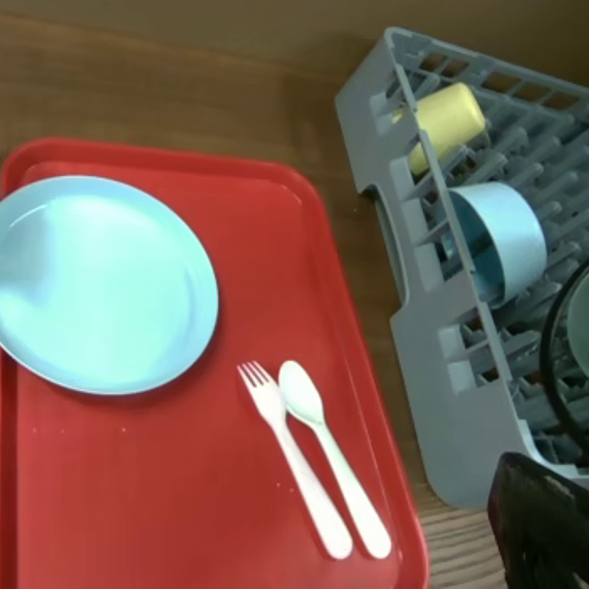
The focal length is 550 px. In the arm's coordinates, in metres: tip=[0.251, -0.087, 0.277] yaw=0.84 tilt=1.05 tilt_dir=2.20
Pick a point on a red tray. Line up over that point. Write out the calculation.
Red tray: pixel (146, 499)
Where the gripper would land: (66, 579)
Offset right in the picture ≈ 0.045 m
Offset up in the picture ≈ 0.050 m
Picture right, in the arm's axes = (cos(yaw), sin(yaw)) = (cos(0.84), sin(0.84)) = (0.667, 0.745)
Picture up, in the arm's axes = (-sin(yaw), cos(yaw)) = (-0.745, 0.667)
Move = offset right × picture right + offset up × picture up = 0.045 × (0.667, 0.745) + 0.050 × (-0.745, 0.667) = (-0.007, 0.067) m
Goal = tip + move = (0.251, -0.087) + (-0.007, 0.067) = (0.244, -0.020) m
Distance to move = √((-0.007)² + 0.067²) = 0.067 m
Lined up before moving (within 0.02 m)? 0.067 ≥ 0.02, so no
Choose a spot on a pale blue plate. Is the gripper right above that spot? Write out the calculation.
Pale blue plate: pixel (93, 276)
Where the gripper would land: (66, 579)
Offset right in the picture ≈ -0.013 m (as if seen from straight overhead; perspective puts the point's pixel right of the landing spot)
Offset up in the picture ≈ 0.214 m
Picture right, in the arm's axes = (cos(yaw), sin(yaw)) = (cos(0.84), sin(0.84)) = (0.667, 0.745)
Picture up, in the arm's axes = (-sin(yaw), cos(yaw)) = (-0.745, 0.667)
Move = offset right × picture right + offset up × picture up = -0.013 × (0.667, 0.745) + 0.214 × (-0.745, 0.667) = (-0.168, 0.133) m
Goal = tip + move = (0.251, -0.087) + (-0.168, 0.133) = (0.083, 0.046) m
Distance to move = √((-0.168)² + 0.133²) = 0.214 m
Lined up (within 0.02 m)? 0.214 ≥ 0.02, so no
